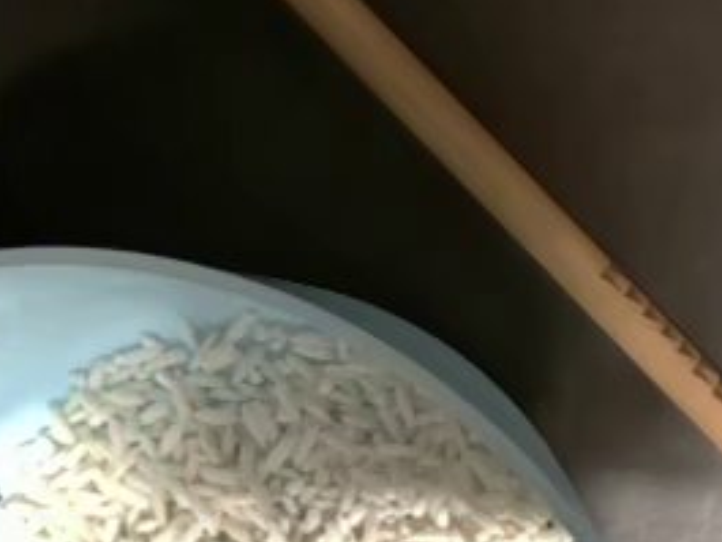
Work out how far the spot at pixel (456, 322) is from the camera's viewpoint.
12.8 cm.

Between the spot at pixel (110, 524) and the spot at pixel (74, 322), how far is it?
3.1 cm.

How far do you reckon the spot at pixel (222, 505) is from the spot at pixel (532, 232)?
5.8 cm.

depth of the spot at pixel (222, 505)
13.1 cm.

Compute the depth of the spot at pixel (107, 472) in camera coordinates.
13.6 cm.

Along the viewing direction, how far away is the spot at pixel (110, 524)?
13.7 cm.

